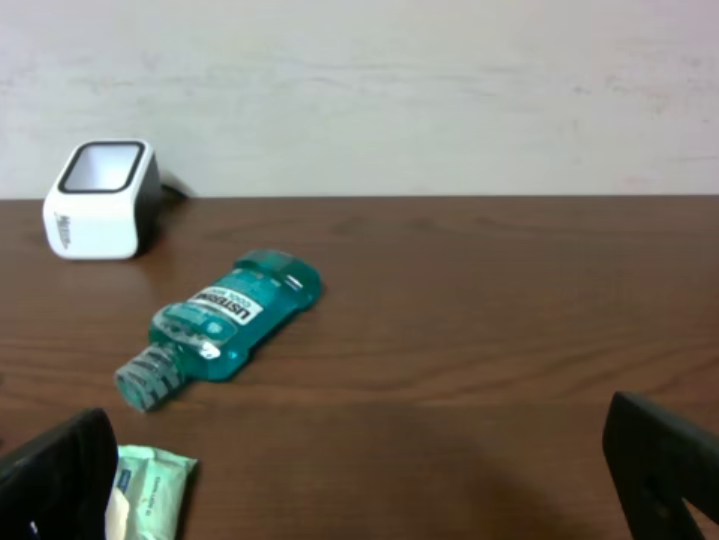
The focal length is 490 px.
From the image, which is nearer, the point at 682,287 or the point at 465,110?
the point at 682,287

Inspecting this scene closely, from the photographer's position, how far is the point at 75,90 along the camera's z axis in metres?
0.538

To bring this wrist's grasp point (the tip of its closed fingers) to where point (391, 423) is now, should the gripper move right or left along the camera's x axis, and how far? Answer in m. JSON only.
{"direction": "right", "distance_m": 0.023}

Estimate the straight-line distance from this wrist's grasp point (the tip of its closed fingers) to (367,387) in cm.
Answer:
25.0

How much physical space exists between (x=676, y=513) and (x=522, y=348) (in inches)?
12.02

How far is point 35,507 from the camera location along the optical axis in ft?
0.235

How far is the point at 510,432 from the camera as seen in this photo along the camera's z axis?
0.309 meters

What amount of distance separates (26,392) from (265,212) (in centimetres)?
31.3

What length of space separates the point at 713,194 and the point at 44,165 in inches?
32.99

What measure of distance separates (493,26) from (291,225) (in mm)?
303

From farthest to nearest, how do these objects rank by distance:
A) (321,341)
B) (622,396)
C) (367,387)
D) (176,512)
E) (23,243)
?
(23,243)
(321,341)
(367,387)
(176,512)
(622,396)

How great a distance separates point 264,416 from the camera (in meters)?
0.315

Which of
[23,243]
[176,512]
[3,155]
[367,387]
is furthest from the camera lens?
[3,155]

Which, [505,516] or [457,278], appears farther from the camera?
[457,278]

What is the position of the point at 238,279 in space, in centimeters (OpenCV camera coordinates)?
(-9.5, 0.8, 38.1)

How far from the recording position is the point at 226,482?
0.274 meters

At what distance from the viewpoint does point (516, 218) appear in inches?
22.61

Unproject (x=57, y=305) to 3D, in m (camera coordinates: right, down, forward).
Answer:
(-0.261, 0.030, 0.411)

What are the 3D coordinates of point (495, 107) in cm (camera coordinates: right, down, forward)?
(15.4, -18.6, 55.6)

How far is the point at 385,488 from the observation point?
0.899 feet

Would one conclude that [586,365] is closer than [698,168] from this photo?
Yes

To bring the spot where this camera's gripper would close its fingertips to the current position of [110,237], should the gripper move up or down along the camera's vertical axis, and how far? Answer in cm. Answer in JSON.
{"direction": "up", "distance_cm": 6.5}

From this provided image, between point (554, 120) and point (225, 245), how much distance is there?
0.400m

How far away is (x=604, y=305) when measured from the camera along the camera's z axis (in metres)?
0.430

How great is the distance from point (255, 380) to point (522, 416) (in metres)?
0.182

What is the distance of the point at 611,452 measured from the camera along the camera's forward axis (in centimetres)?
9.5

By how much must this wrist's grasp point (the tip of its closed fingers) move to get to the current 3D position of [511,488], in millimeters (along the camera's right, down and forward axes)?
(88, 89, 181)
